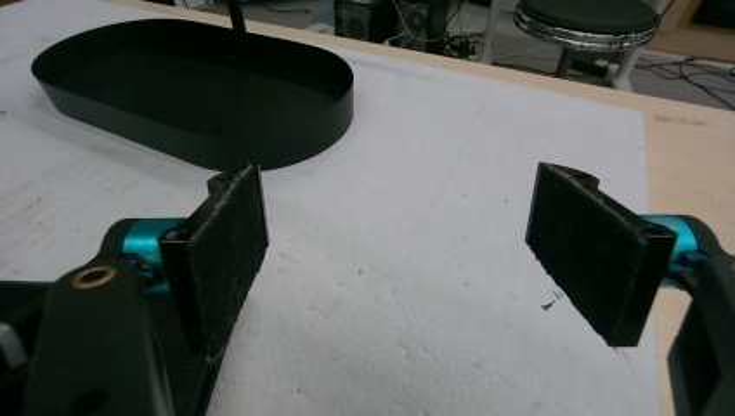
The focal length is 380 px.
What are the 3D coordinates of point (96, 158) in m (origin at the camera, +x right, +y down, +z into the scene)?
(-0.199, -0.036, 0.274)

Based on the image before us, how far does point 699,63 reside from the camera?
1836mm

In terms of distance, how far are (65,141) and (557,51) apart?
7.445 ft

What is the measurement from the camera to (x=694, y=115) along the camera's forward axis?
1.156 feet

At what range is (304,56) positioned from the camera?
1.150 feet

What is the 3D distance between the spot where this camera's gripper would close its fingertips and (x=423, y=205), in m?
0.13

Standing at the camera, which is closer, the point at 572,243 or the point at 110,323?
the point at 110,323

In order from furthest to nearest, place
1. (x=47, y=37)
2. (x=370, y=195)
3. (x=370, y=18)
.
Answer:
(x=370, y=18) → (x=47, y=37) → (x=370, y=195)

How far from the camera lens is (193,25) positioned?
15.24 inches

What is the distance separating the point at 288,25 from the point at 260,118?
2233mm

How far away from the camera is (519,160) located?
0.889ft

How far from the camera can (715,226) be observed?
0.795ft

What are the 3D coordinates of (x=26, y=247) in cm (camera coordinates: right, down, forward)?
(-19.5, 2.3, 21.4)

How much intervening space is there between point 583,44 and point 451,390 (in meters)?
0.93

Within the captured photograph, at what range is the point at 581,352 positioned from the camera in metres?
0.17

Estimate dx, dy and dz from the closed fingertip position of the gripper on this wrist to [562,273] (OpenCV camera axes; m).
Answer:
(0.042, 0.011, -0.014)

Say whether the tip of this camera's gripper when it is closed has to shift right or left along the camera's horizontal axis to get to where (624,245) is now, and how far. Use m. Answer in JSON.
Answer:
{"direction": "right", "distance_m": 0.043}

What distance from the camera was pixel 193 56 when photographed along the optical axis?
0.40 meters

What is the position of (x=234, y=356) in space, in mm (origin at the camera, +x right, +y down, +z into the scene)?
(-59, 67, 169)

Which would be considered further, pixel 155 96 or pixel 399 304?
pixel 155 96

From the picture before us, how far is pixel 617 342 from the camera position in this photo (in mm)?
79

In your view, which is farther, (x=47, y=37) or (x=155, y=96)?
(x=47, y=37)

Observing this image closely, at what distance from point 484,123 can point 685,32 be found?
90.87 inches

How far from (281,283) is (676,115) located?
1.284ft

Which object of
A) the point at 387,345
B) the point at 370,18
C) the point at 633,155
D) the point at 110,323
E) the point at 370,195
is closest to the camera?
the point at 110,323

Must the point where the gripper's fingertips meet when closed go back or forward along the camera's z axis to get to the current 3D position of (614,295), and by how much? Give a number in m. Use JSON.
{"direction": "back", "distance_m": 0.034}

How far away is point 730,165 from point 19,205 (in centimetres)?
51.2
